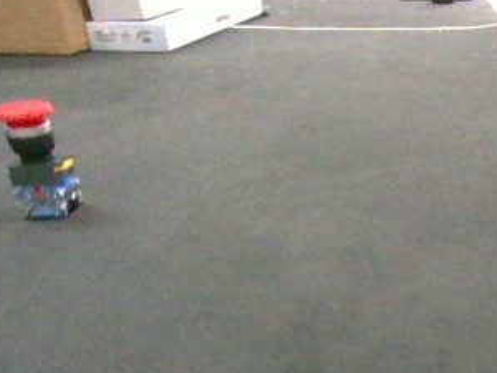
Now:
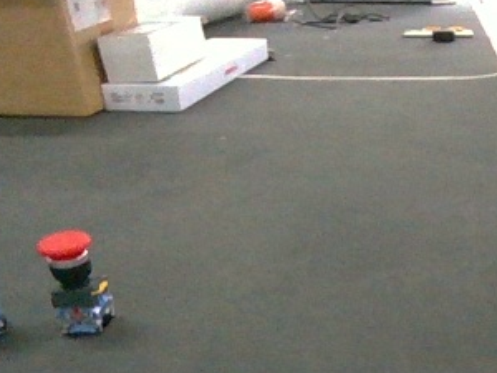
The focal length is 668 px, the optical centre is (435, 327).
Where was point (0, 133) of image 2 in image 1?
out of view
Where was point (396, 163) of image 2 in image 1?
[393, 89]
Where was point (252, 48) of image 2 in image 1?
[245, 1]
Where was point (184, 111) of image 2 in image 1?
[172, 52]
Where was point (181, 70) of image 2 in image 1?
[169, 12]
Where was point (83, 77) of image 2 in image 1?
[65, 9]
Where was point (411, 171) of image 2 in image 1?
[408, 95]
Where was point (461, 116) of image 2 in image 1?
[461, 55]
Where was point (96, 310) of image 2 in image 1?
[60, 191]
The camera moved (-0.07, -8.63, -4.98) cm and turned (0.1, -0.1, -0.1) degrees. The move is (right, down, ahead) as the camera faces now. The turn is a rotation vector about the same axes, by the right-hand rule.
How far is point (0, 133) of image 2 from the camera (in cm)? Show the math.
In image 1: out of view, so can't triangulate
Depth by eye ~ 105.5 cm
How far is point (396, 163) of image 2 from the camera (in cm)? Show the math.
In image 1: (393, 89)
Lens distortion: small
With the camera's turn undone = (393, 89) rotated by (-0.1, 0.1, 0.1) degrees = (395, 90)
Shift in y = 90 - 163 = -73 px
Pixels from centre = 90 - 327 = -237 px
Depth = (focal length * move down - pixels from centre * move ahead) / shift = (668 * (-8.63) - (-237) * (-4.98)) / (-73) = (-5764.84 - 1180.26) / (-73) = -6945.1 / (-73) = 95.1 cm
